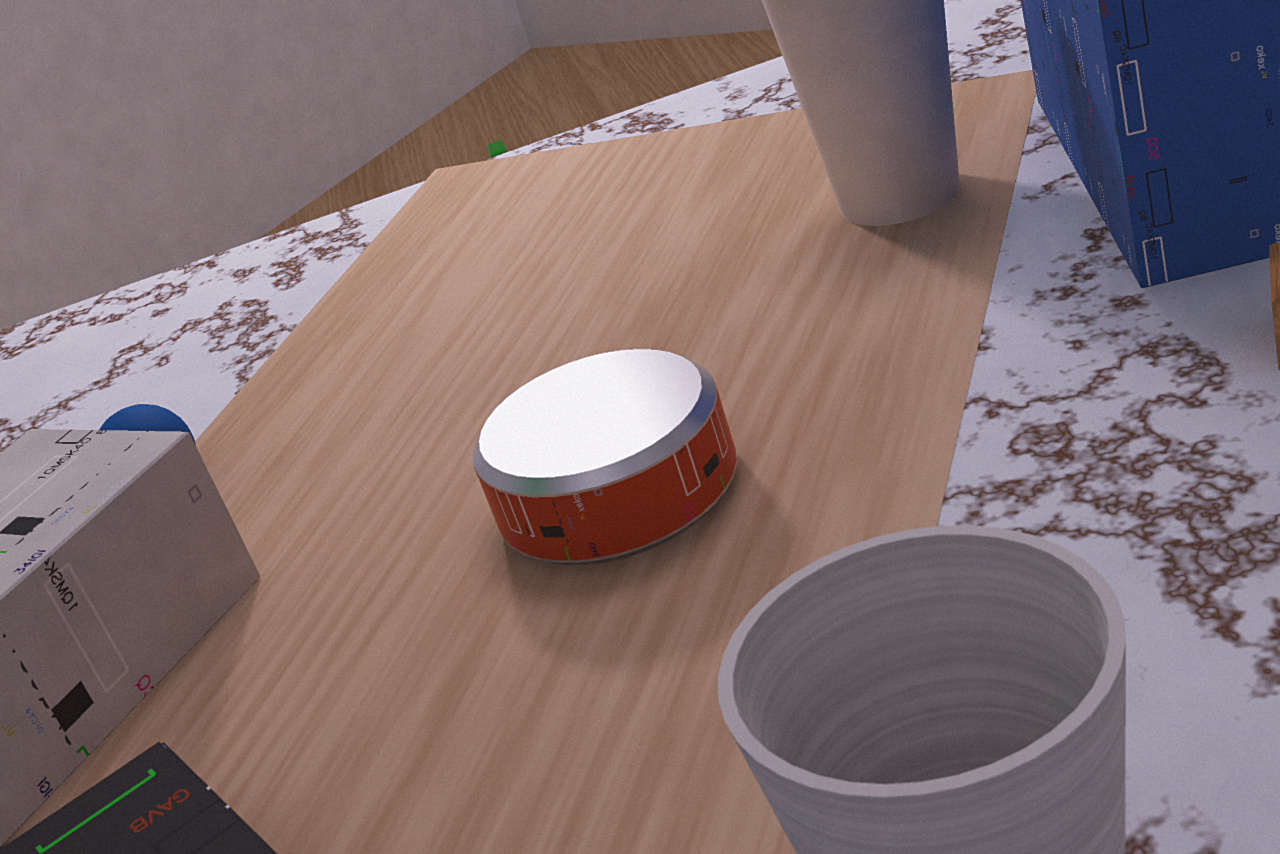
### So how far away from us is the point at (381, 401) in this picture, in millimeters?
It's about 674 mm away.

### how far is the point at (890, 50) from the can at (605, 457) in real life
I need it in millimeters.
Estimated: 226 mm.

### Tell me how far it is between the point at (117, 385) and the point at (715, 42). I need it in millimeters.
About 3145 mm.

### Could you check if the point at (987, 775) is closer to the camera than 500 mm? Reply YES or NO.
YES

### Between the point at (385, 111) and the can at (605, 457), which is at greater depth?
Farther: the point at (385, 111)

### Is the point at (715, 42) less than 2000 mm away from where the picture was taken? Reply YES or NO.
NO

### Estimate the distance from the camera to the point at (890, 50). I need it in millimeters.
It's roughly 634 mm from the lens.

